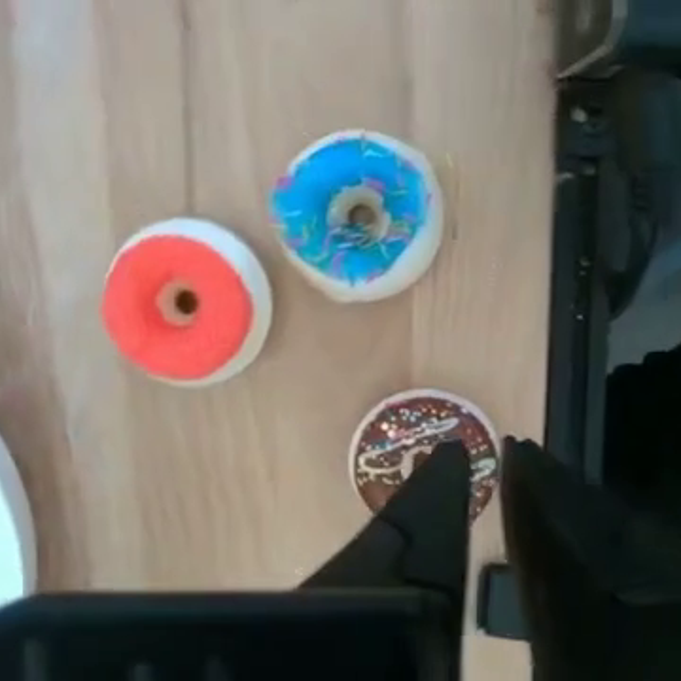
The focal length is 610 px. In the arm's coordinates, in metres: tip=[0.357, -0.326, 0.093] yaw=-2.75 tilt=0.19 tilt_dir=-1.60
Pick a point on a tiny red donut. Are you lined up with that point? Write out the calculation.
Tiny red donut: pixel (182, 301)
Spot straight below the gripper: (431, 355)
Error right in the image ≈ -0.073 m
Error up in the image ≈ 0.020 m
Image right, in the arm's axes = (cos(yaw), sin(yaw)) = (cos(-2.75), sin(-2.75)) = (-0.924, -0.382)
Image up, in the arm's axes = (-sin(yaw), cos(yaw)) = (0.382, -0.924)
Move = error right · image right + error up · image up = -0.073 · (-0.924, -0.382) + 0.020 · (0.382, -0.924) = (0.075, 0.009) m
Target = tip + move = (0.357, -0.326) + (0.075, 0.009) = (0.432, -0.317) m
Distance to move = √(0.075² + 0.009²) = 0.076 m
Lined up (within 0.02 m)? 0.076 ≥ 0.02, so no
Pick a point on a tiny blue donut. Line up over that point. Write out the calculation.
Tiny blue donut: pixel (356, 214)
Spot straight below the gripper: (431, 355)
Error right in the image ≈ -0.023 m
Error up in the image ≈ 0.044 m
Image right, in the arm's axes = (cos(yaw), sin(yaw)) = (cos(-2.75), sin(-2.75)) = (-0.924, -0.382)
Image up, in the arm's axes = (-sin(yaw), cos(yaw)) = (0.382, -0.924)
Move = error right · image right + error up · image up = -0.023 · (-0.924, -0.382) + 0.044 · (0.382, -0.924) = (0.038, -0.032) m
Target = tip + move = (0.357, -0.326) + (0.038, -0.032) = (0.395, -0.358) m
Distance to move = √(0.038² + (-0.032)²) = 0.050 m
Lined up to begin with (within 0.02 m)? 0.050 ≥ 0.02, so no
